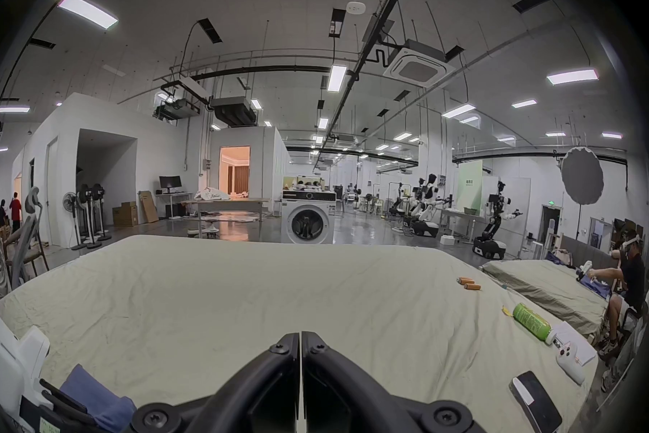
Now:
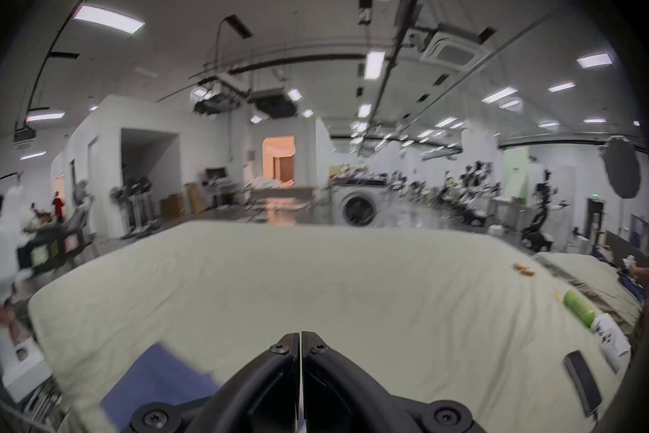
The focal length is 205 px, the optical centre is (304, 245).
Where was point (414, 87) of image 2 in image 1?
[375, 101]
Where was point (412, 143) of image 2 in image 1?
[368, 156]
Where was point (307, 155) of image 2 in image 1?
[262, 166]
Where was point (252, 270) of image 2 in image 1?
[181, 291]
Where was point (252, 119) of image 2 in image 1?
[211, 127]
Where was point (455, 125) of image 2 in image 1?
[412, 140]
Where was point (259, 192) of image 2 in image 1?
[210, 203]
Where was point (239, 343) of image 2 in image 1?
[157, 369]
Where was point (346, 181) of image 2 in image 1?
[295, 194]
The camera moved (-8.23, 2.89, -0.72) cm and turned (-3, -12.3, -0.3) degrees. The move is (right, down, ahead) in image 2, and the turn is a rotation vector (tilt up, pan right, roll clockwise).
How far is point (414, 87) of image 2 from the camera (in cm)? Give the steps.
In image 1: (375, 101)
Lens distortion: too large to triangulate
Estimated depth ≈ 601.5 cm
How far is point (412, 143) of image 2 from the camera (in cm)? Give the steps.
In image 1: (368, 156)
Lens distortion: too large to triangulate
Estimated depth ≈ 698.8 cm
